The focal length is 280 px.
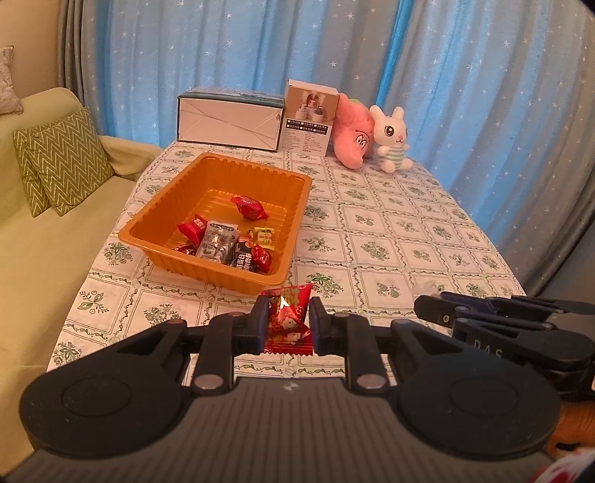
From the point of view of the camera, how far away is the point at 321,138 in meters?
0.71

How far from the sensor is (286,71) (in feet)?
2.86

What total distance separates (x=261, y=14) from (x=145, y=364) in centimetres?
107.7

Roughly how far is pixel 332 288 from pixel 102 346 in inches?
12.15

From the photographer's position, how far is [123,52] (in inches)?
34.61

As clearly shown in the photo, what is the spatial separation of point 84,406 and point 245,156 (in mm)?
659

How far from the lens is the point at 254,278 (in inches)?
11.26

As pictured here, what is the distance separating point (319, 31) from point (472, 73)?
56.9cm

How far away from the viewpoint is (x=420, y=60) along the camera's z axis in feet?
2.30

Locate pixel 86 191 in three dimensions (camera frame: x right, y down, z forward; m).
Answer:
(-0.850, -0.180, 0.924)

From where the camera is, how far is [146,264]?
13.59 inches

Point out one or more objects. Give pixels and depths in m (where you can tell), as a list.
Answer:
- pink plush (353, 130): 0.705 m
- orange tray (286, 219)
- smaller carton (311, 115): 0.667 m
- white box (229, 123): 0.649 m
- red snack packet (288, 316): 0.139 m
- white rabbit plush (391, 138): 0.680 m

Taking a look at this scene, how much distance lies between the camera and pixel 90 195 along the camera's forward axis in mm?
942

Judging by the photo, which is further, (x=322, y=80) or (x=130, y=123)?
(x=130, y=123)

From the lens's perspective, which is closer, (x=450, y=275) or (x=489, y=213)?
(x=450, y=275)

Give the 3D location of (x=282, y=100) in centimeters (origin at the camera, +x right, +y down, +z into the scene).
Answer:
(-2.2, -37.1, 70.2)

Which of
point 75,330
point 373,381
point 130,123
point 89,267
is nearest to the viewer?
point 373,381

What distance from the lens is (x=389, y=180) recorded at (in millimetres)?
702
